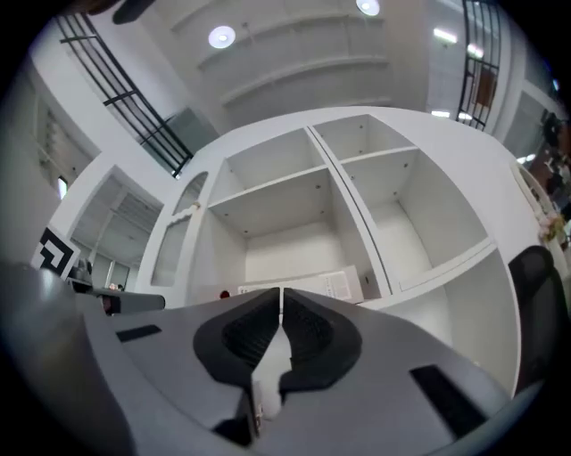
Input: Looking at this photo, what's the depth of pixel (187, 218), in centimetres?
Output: 42.5 cm
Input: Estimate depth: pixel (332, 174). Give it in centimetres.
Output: 31.0 cm
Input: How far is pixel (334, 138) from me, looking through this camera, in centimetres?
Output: 52.9 cm
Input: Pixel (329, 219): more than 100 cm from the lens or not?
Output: No
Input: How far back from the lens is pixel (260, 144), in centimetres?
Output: 55.6 cm
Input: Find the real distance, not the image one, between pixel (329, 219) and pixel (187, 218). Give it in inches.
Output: 21.1 in
